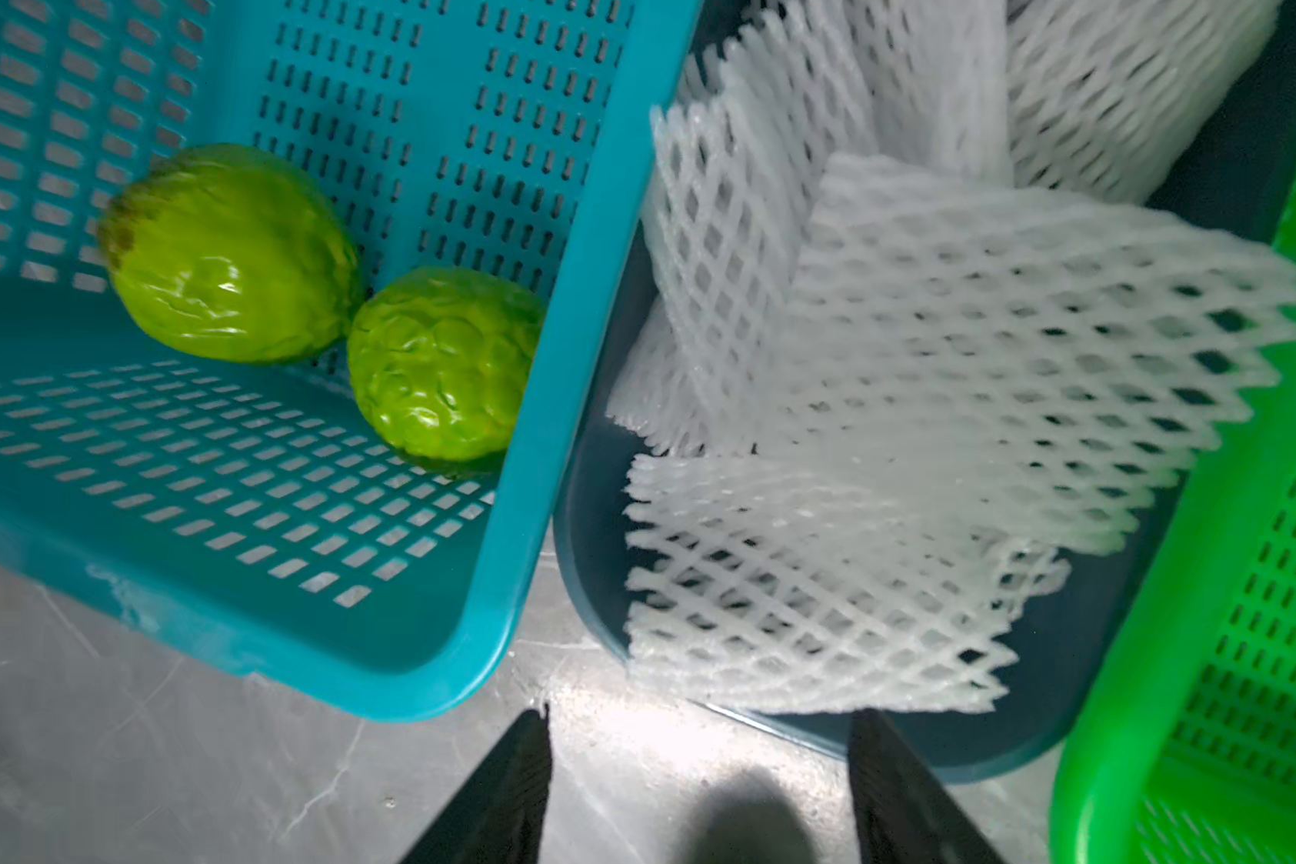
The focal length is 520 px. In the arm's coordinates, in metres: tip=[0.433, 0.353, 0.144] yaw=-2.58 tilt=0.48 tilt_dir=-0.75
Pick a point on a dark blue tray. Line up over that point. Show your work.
Dark blue tray: pixel (1278, 98)
Where the gripper would land: (705, 657)
Gap right in the picture: about 0.134 m
Gap up in the picture: about 0.128 m
Picture right, in the arm's axes = (cos(yaw), sin(yaw)) = (cos(-2.58), sin(-2.58)) = (-0.846, -0.533)
Picture up, in the arm's axes = (-sin(yaw), cos(yaw)) = (0.533, -0.846)
Move = gap right * picture right + gap up * picture up = 0.134 * (-0.846, -0.533) + 0.128 * (0.533, -0.846) = (-0.045, -0.180) m
New position = tip + move = (0.433, 0.353) + (-0.045, -0.180) = (0.388, 0.173) m
Length of the move = sqrt((-0.045)^2 + (-0.180)^2) = 0.186 m
Already lined up (within 0.02 m)? 0.186 >= 0.02, so no
